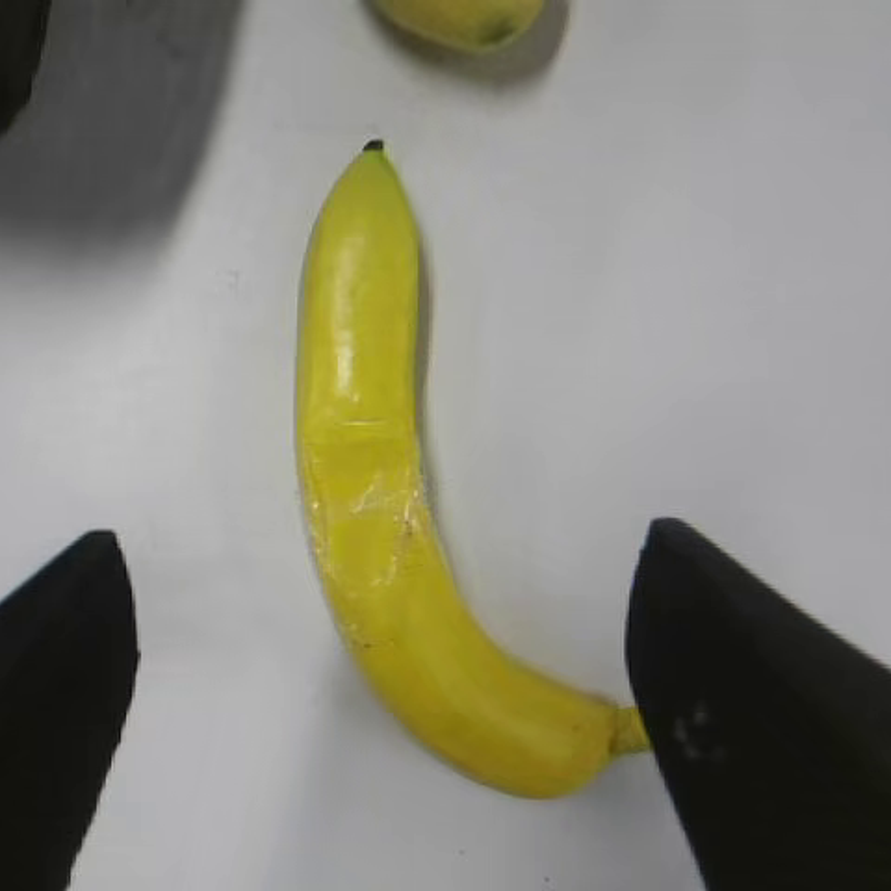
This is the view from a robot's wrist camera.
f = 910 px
Moving forward 0.1 m along where it's aimed, does the hand stay short of the banana at pixel (515, 728)?

No.

How should I move — left/right, up/down — so the gripper aims at the banana at pixel (515, 728)? (Unit: metres) Count right and down as positive.

(0.031, 0.088)

